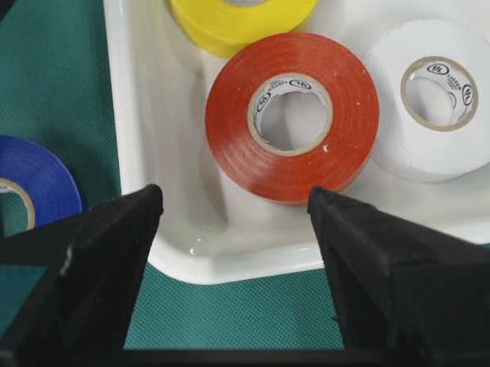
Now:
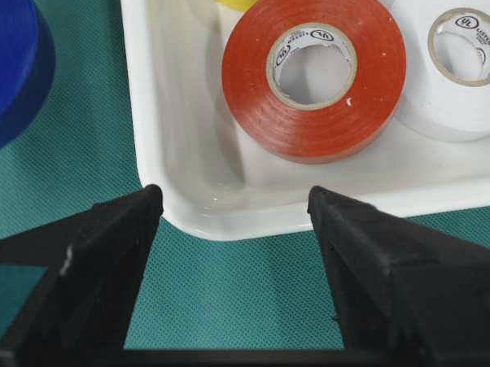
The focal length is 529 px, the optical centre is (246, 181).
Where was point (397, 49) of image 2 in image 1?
[371, 98]
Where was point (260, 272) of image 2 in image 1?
[242, 311]
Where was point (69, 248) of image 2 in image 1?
on the gripper
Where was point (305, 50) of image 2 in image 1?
[285, 96]
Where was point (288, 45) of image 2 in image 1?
[268, 92]
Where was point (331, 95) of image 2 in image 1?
[309, 142]
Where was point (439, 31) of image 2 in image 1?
[411, 78]
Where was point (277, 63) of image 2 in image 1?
[258, 110]
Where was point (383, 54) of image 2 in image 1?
[357, 103]
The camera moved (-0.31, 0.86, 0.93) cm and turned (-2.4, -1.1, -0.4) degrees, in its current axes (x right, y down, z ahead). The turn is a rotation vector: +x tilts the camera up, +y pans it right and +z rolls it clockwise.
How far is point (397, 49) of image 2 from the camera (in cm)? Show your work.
Same point in image 1: (371, 98)
Lens distortion: small
With the camera's turn undone = (371, 98) rotated by (2.4, 1.1, 0.4) degrees = (383, 76)
Parallax in y = 76 − 49 = 27 px
Pixels from centre = 76 − 181 = -105 px
Depth = (focal length × move down − pixels from centre × move ahead) / parallax = (529 × 0.86 − (-105) × 0.93) / 27 = (454.94 − (-97.65)) / 27 = 552.59 / 27 = 20.5 cm
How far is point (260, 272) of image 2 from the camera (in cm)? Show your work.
Same point in image 1: (242, 311)
Lens distortion: small
With the camera's turn undone = (242, 311) rotated by (2.4, 1.1, 0.4) degrees = (251, 288)
Parallax in y = 288 − 272 = 16 px
Pixels from centre = 288 − 181 = 107 px
Depth = (focal length × move down − pixels from centre × move ahead) / parallax = (529 × 0.86 − 107 × 0.93) / 16 = (454.94 − 99.51) / 16 = 355.43 / 16 = 22.2 cm
